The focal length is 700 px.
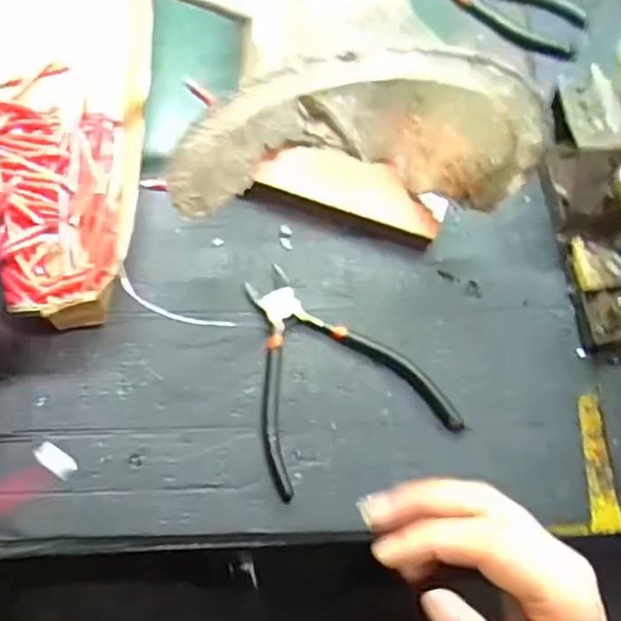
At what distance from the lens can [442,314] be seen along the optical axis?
0.49 m

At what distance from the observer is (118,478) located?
433mm

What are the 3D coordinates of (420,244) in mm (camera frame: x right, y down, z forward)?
(77, -47, 506)

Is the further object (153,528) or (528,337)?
(528,337)

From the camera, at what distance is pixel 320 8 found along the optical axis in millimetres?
415

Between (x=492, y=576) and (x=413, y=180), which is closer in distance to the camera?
(x=492, y=576)

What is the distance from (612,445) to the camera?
0.49m

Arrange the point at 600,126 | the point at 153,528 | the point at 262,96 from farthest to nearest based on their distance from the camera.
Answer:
the point at 600,126 → the point at 153,528 → the point at 262,96

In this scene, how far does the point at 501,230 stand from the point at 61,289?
1.014 ft

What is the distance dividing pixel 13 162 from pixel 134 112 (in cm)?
8.9

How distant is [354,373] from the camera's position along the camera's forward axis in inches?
18.71

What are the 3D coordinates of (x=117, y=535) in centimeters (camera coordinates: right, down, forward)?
(-12.2, 14.2, 42.7)

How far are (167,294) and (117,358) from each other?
56mm

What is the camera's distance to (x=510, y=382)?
48.7cm

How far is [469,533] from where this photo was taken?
31.5 cm

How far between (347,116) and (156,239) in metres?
0.16

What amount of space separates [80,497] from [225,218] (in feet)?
0.70

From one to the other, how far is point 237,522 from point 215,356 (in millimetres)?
109

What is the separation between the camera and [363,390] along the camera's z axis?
0.47 m

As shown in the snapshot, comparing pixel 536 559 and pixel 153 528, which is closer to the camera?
pixel 536 559

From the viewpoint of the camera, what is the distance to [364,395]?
472 mm

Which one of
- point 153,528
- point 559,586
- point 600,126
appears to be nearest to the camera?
point 559,586

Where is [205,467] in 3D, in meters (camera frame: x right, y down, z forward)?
(-0.068, 0.101, 0.440)
